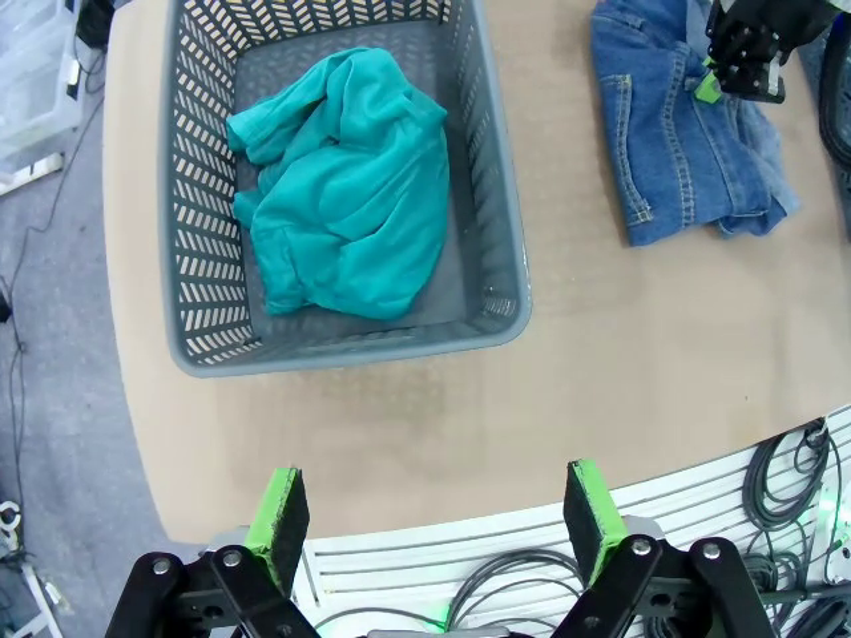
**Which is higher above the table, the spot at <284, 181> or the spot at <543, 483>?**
the spot at <284, 181>

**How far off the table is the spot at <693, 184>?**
about 5.4 centimetres

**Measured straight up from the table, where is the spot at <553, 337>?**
about 0.0 centimetres

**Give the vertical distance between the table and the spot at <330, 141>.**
about 5.7 centimetres

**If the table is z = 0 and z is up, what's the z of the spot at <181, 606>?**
about 32.2 centimetres

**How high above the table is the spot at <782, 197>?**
about 4.6 centimetres

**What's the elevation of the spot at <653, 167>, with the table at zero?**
about 4.7 centimetres

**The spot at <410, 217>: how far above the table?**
about 5.9 centimetres

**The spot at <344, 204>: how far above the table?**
about 6.3 centimetres

